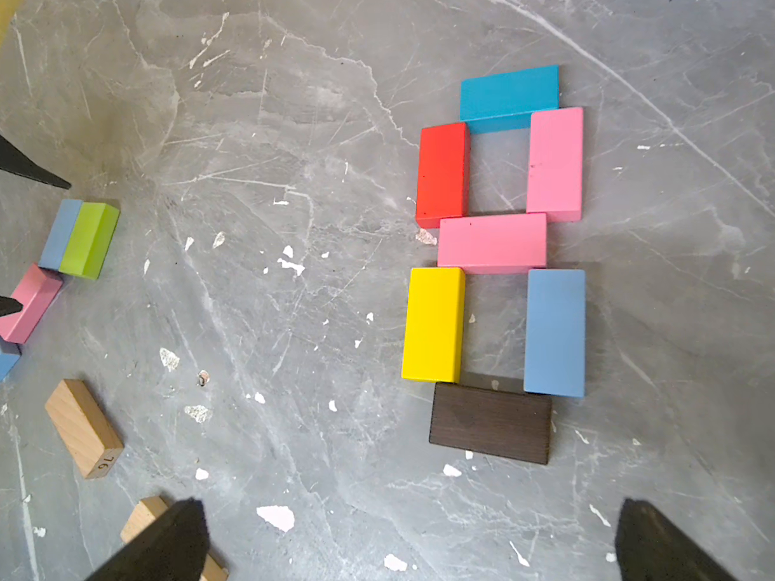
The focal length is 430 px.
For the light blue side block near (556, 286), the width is 28 mm.
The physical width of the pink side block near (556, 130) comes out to 28 mm.
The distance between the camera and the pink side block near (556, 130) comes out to 244 mm.
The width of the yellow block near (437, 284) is 32 mm.
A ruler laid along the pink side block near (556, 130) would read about 62 mm.
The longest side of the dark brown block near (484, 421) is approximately 58 mm.
